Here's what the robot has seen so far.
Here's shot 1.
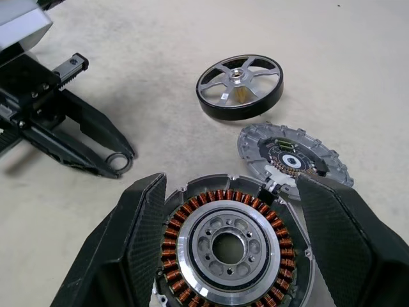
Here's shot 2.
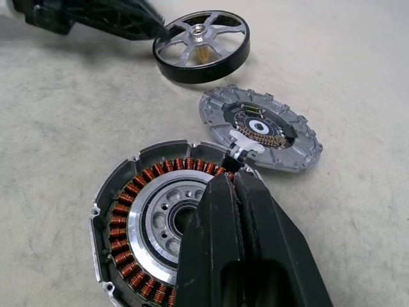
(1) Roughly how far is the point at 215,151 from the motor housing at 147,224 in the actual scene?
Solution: 4.9 cm
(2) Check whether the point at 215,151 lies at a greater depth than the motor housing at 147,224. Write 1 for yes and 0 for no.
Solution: 1
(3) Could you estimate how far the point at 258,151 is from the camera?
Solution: 13.9 cm
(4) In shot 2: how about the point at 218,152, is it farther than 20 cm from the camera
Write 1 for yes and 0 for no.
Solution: 0
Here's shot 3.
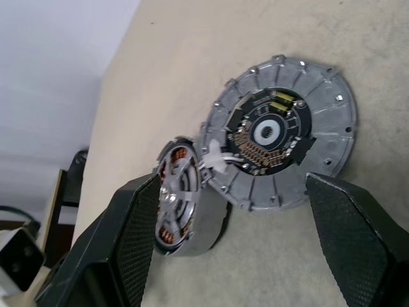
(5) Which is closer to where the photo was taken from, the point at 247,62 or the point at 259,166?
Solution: the point at 259,166
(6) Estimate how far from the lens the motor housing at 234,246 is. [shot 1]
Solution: 14.2 cm
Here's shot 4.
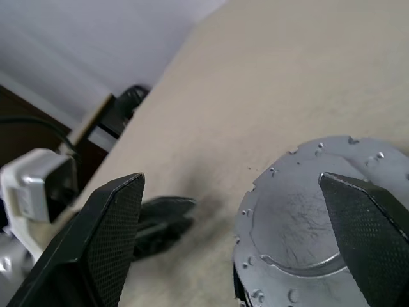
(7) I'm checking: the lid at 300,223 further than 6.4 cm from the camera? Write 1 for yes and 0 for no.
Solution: 1
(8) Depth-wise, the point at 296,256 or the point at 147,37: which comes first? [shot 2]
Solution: the point at 296,256
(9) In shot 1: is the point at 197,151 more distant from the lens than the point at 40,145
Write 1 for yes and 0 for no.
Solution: 1
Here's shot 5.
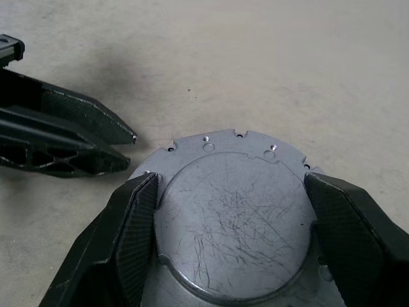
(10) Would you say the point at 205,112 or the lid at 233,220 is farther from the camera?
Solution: the point at 205,112
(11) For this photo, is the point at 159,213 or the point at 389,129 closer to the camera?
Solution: the point at 159,213
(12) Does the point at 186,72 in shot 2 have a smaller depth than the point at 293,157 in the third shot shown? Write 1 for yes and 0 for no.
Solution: 0
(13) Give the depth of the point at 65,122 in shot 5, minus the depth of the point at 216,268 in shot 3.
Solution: -5.8 cm
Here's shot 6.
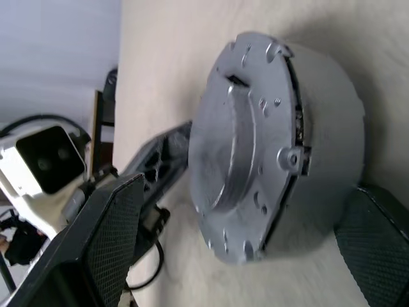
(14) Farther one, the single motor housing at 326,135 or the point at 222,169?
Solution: the point at 222,169
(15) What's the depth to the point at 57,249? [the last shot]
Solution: 5.8 cm
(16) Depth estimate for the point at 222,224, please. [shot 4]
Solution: 18.8 cm
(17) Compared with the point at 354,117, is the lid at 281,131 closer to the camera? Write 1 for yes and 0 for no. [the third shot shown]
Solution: 0
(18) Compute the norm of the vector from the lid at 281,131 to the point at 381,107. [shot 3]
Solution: 4.5 cm
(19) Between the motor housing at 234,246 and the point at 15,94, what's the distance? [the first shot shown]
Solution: 16.3 cm
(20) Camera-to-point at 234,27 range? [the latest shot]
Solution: 16.0 cm
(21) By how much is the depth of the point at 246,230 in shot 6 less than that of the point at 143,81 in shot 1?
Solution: 16.9 cm
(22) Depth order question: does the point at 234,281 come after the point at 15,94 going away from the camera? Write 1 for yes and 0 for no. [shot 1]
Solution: 0
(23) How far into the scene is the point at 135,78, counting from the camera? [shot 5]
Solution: 17.4 cm
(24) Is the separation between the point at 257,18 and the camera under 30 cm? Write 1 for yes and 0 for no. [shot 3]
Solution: 1
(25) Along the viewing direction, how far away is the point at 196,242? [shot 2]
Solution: 6.4 cm
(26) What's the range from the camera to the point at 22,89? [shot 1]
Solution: 16.1 cm
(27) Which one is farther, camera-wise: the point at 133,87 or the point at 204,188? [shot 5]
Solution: the point at 133,87
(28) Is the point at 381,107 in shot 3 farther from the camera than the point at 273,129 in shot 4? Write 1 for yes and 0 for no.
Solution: 0
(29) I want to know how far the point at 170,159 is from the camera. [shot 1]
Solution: 19.8 cm
